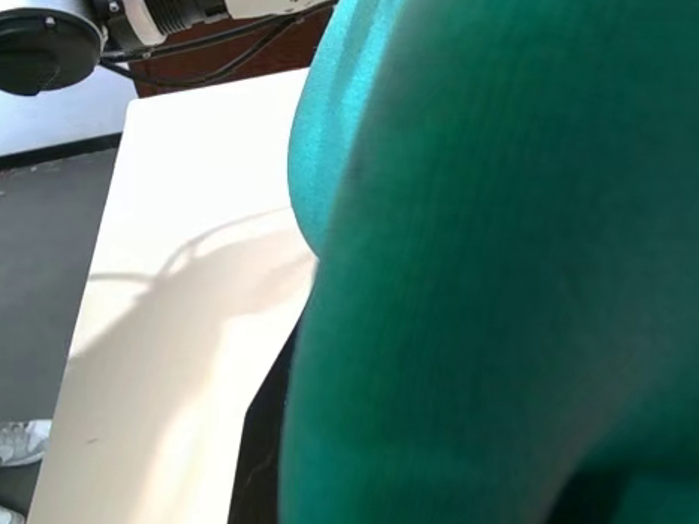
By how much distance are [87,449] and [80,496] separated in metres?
0.025

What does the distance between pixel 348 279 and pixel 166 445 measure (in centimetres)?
26.0

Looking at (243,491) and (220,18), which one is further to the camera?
(220,18)

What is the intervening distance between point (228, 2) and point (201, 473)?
0.225 metres

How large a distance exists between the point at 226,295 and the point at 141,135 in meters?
0.278

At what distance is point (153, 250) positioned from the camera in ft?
1.338

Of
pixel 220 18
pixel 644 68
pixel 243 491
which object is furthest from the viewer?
pixel 220 18

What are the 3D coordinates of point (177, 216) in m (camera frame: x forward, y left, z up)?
(0.438, 0.129, 0.034)

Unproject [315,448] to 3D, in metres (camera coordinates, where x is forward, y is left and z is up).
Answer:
(0.055, 0.003, -0.017)

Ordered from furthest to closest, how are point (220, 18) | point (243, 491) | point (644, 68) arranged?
point (220, 18) → point (243, 491) → point (644, 68)

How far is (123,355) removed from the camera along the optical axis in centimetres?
33.0

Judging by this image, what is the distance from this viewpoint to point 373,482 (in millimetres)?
53

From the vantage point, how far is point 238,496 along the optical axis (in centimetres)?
6.8

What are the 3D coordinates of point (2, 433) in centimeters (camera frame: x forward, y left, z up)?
(109.3, 64.7, -31.9)

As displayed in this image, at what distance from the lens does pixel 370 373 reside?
0.164 feet

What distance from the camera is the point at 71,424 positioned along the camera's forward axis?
0.971ft

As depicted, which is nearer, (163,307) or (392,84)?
(392,84)

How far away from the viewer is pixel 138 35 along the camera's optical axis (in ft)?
0.948

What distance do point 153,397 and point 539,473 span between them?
28.0cm

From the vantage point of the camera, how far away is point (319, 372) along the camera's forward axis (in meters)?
0.053

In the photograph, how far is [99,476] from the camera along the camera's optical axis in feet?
0.888
